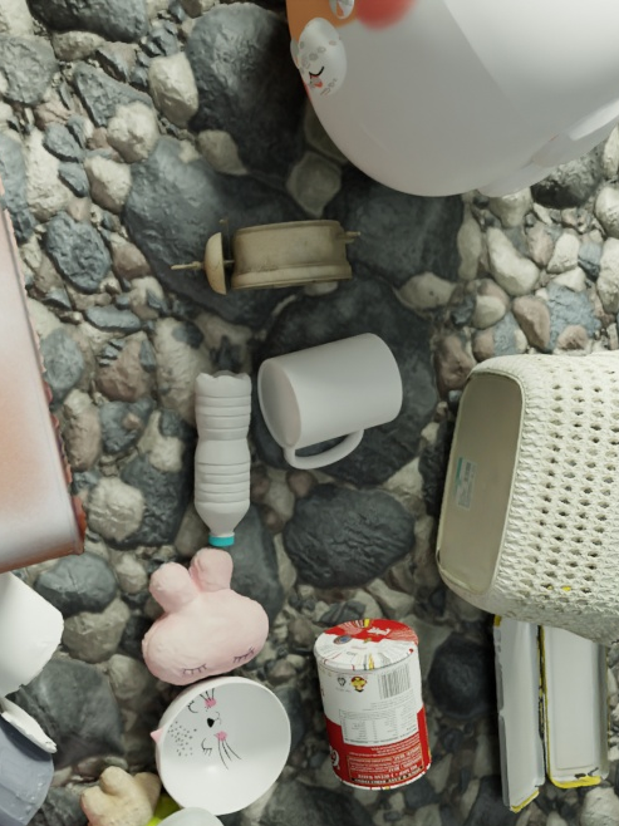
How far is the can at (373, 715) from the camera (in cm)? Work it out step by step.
Edges: (361, 619), (384, 790)
Physical size ≈ 14.6 cm
Size in pixels = √((384 − 361)² + (790 − 619)²) = 173 px
Focal length ≈ 1150 px
Distance = focal length × physical size / size in pixels = 1150 × 14.6 / 173 = 97.1 cm
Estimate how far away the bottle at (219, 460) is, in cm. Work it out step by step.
Edges: (223, 373), (221, 548)
Physical size ≈ 13.7 cm
Size in pixels = √((223 − 221)² + (548 − 373)²) = 175 px
Distance = focal length × physical size / size in pixels = 1150 × 13.7 / 175 = 90.0 cm
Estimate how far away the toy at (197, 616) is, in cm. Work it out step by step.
Edges: (205, 547), (204, 678)
Physical size ≈ 10.4 cm
Size in pixels = √((205 − 204)² + (678 − 547)²) = 131 px
Distance = focal length × physical size / size in pixels = 1150 × 10.4 / 131 = 91.3 cm
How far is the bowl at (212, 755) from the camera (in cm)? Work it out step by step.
Edges: (151, 737), (291, 737)
Physical size ≈ 11.4 cm
Size in pixels = 291 − 151 = 140 px
Distance = focal length × physical size / size in pixels = 1150 × 11.4 / 140 = 93.6 cm
